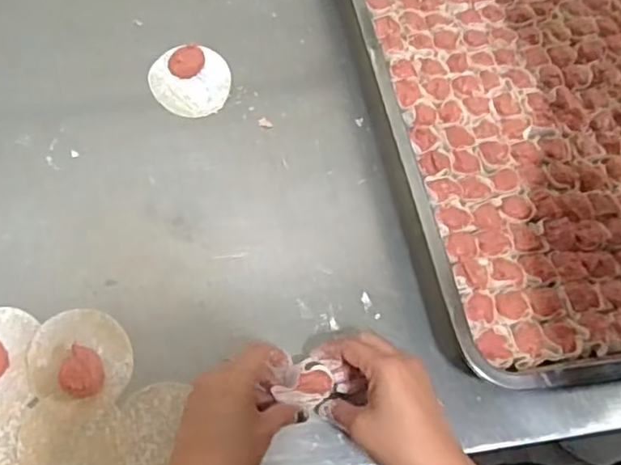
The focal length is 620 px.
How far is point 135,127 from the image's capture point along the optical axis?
0.586 metres

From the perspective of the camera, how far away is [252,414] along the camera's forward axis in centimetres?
44.4

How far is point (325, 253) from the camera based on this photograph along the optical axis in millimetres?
575

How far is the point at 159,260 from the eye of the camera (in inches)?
21.11

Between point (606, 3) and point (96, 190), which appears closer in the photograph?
point (96, 190)

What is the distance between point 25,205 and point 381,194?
1.109 feet

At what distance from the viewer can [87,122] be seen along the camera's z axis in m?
0.578

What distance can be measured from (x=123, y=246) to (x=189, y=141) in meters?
0.125

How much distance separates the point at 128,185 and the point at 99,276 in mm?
91

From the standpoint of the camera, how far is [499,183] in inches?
23.73

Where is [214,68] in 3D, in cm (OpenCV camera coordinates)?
(-10.2, -17.2, 62.6)

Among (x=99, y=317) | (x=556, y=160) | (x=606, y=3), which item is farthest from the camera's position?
(x=606, y=3)

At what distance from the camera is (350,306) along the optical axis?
1.839ft

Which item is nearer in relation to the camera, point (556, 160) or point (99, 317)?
point (99, 317)

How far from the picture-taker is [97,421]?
481 millimetres

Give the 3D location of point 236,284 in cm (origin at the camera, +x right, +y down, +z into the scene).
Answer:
(-6.7, 4.5, 54.5)

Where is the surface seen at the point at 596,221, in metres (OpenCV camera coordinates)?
(0.248, -0.013, 0.601)

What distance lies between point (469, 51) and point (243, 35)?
235 mm

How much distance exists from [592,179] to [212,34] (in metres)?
0.397

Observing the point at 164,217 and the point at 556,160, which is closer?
the point at 164,217

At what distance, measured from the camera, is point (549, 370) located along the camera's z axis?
20.35 inches

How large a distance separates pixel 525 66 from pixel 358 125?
180 mm

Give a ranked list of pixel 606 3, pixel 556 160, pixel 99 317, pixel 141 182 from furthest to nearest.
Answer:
pixel 606 3, pixel 556 160, pixel 141 182, pixel 99 317
